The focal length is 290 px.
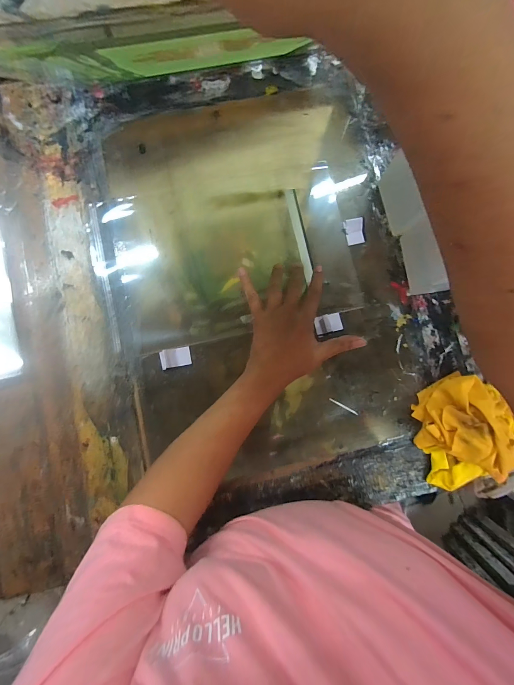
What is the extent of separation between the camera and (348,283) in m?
0.468

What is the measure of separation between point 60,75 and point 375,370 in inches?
26.19

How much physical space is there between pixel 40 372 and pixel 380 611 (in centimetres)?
47.3

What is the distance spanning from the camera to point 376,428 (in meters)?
0.428

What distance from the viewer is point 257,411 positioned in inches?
14.91

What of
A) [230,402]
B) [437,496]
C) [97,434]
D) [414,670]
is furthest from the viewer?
[437,496]

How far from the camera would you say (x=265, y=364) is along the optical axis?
0.385 m

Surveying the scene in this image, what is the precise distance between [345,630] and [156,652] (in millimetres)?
130

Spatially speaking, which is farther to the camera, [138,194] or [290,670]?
[138,194]

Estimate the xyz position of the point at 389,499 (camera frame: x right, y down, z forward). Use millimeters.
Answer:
(189, 223, 419)

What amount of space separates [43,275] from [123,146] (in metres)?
0.236

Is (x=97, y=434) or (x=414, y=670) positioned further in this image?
(x=97, y=434)

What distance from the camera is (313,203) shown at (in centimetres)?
48.4

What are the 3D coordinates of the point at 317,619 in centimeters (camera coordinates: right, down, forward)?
(4.2, 19.4, 20.6)

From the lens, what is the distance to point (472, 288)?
15.5cm

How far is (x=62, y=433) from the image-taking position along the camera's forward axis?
0.411 m

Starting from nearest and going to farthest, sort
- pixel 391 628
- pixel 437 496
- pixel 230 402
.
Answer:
pixel 391 628 → pixel 230 402 → pixel 437 496

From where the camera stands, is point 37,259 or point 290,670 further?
point 37,259

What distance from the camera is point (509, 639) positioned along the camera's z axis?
0.170 meters

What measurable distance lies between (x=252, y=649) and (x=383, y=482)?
11.68 inches

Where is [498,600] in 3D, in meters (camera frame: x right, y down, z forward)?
(0.161, 0.173, 0.197)

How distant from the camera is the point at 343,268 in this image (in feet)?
1.546

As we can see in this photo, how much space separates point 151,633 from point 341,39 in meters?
0.365
